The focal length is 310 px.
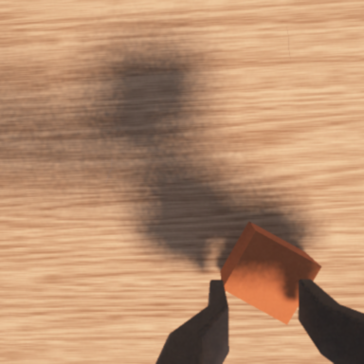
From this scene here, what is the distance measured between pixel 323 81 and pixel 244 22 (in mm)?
61

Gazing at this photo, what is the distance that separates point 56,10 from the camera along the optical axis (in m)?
0.198

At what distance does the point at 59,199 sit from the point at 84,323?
85 millimetres

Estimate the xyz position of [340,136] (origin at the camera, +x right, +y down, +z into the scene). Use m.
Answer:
(0.099, -0.028, 0.189)

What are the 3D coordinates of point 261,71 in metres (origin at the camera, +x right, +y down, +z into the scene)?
(0.050, -0.069, 0.190)

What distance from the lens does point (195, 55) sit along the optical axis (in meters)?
0.193

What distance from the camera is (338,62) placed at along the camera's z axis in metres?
0.186

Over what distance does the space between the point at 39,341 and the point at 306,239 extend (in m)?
0.192

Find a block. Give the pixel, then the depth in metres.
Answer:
(267, 272), 0.169 metres

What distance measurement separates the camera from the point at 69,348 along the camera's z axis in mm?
211

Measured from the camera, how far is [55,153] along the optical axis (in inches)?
8.01

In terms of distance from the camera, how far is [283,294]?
16.9 centimetres

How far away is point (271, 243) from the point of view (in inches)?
6.62

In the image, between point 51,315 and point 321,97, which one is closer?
point 321,97

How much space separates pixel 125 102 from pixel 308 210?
5.36 inches

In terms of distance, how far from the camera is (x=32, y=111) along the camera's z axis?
7.99 inches
